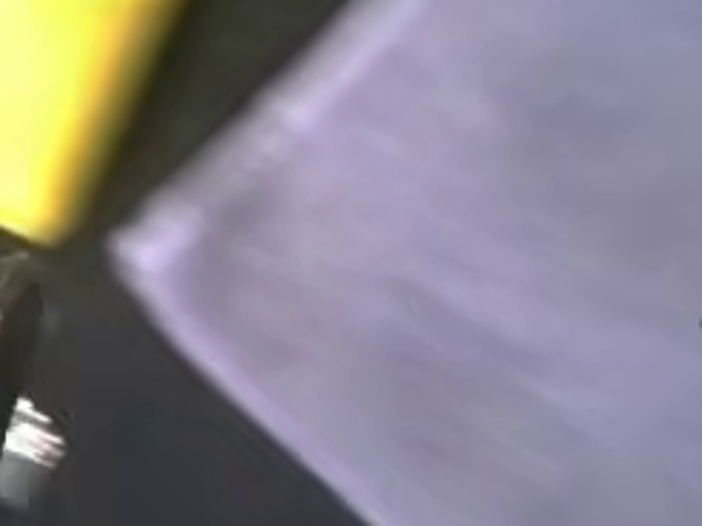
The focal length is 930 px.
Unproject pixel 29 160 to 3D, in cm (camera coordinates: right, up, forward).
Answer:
(-7.8, 2.5, 22.1)

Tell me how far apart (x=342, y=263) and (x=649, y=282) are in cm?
7.9

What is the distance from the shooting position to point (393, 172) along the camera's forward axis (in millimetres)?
248

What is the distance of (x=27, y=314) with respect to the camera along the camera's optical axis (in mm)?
116

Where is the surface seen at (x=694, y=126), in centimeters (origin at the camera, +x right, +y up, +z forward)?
(8.7, 3.4, 24.3)

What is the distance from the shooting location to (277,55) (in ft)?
0.825

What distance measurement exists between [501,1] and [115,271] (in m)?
0.125

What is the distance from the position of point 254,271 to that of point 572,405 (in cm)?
9.0

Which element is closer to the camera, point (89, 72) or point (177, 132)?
point (89, 72)

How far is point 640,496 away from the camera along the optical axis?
0.781 feet

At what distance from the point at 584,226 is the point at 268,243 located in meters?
0.082

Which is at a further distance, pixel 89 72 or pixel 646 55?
pixel 646 55

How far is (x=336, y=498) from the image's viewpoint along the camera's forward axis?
243 mm

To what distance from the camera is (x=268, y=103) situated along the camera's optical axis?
0.250 metres

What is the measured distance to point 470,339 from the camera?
24.2 cm

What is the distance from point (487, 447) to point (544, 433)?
15 millimetres

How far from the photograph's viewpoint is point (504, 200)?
9.66 inches

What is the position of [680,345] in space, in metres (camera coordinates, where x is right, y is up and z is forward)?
(0.083, -0.021, 0.239)

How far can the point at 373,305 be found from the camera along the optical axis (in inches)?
9.64

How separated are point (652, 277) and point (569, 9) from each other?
0.072 m
